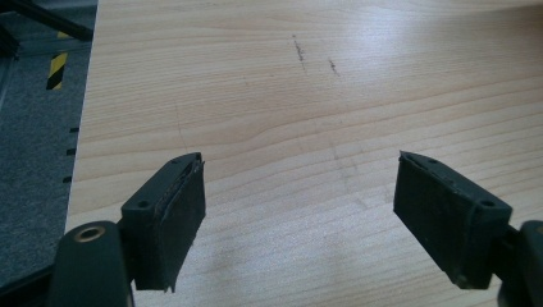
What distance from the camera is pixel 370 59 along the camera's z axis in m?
0.25

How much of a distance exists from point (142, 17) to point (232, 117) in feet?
0.47

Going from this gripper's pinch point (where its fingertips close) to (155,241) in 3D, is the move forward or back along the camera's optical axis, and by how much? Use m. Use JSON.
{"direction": "back", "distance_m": 0.049}

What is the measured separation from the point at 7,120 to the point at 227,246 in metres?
1.09

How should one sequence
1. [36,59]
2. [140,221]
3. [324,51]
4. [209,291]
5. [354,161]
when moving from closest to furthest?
[140,221] < [209,291] < [354,161] < [324,51] < [36,59]

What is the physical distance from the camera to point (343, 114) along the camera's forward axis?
208 mm

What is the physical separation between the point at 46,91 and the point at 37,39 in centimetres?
31.7

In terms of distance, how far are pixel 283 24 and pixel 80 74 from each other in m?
1.02

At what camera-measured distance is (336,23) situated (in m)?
0.27

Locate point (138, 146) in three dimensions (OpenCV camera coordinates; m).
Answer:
(-0.082, -0.005, 0.172)

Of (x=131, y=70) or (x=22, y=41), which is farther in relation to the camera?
(x=22, y=41)

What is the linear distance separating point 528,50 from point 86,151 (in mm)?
398

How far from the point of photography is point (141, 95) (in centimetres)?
19.7

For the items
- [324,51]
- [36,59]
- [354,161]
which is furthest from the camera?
[36,59]

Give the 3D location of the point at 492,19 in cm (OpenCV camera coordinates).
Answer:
(24.2, -14.7, 30.3)

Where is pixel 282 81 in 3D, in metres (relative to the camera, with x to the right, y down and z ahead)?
(0.008, -0.058, 0.221)

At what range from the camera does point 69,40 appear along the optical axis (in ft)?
3.60

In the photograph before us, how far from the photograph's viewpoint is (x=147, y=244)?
0.07 m

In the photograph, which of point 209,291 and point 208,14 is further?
point 208,14

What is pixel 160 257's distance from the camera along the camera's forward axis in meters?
0.07

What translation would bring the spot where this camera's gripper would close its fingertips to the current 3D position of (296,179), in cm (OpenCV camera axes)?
(0.6, 0.9, 5.9)

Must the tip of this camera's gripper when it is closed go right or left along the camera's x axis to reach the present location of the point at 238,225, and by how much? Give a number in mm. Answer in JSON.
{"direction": "left", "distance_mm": 28}

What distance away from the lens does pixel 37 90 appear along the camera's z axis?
3.077ft

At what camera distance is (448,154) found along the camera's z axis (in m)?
0.20

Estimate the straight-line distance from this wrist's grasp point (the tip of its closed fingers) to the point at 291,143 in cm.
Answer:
7.6

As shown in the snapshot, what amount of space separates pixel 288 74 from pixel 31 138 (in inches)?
37.56
